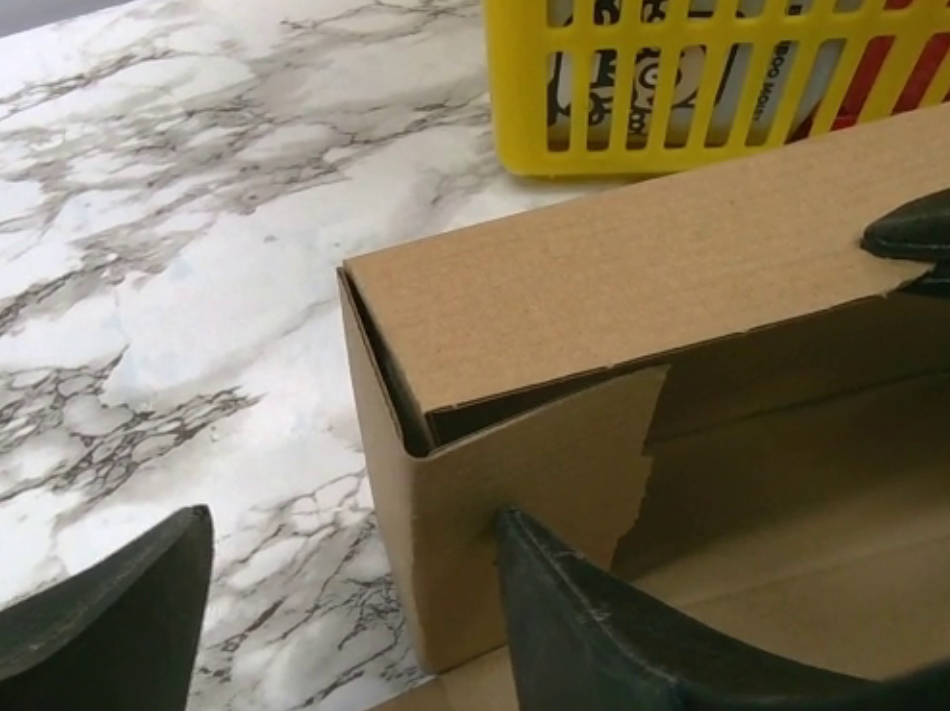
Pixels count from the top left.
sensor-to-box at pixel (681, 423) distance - 9 inches
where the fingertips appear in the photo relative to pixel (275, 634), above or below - above
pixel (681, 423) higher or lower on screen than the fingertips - higher
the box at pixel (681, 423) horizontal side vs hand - right
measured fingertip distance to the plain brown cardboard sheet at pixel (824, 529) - 5 inches
